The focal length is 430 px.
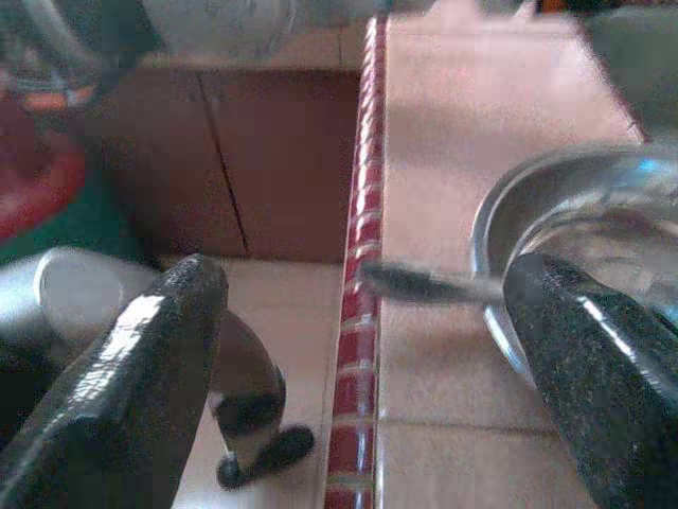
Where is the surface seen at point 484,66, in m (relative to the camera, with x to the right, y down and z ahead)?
(0.102, -0.125, 0.293)

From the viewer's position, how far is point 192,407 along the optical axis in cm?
7.7

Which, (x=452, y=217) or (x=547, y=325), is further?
(x=452, y=217)

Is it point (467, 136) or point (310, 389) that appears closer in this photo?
point (467, 136)

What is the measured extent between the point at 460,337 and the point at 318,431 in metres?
0.773

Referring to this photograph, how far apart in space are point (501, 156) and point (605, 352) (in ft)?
0.607

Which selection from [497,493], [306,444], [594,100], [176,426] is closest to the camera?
[176,426]

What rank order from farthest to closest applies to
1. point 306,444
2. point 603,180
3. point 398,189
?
point 306,444 → point 398,189 → point 603,180

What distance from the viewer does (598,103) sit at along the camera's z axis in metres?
0.260

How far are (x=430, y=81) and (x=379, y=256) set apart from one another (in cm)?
15.3

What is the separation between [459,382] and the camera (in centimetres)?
15.6

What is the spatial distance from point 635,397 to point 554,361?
1.9 centimetres

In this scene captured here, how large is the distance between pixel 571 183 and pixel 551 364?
0.127 metres

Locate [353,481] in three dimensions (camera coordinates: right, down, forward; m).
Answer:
(0.005, 0.077, 0.139)

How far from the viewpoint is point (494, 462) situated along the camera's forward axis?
13.9 centimetres

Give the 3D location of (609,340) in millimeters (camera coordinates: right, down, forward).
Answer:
(43, 15, 66)

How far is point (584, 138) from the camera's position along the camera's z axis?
23.9 cm

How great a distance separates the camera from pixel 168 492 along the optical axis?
6.8 cm

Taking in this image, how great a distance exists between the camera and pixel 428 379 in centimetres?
15.8

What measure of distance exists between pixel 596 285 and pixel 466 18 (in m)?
0.327

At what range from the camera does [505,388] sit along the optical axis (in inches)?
6.02

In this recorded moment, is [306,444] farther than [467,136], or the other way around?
[306,444]

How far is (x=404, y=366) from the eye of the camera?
0.161 m
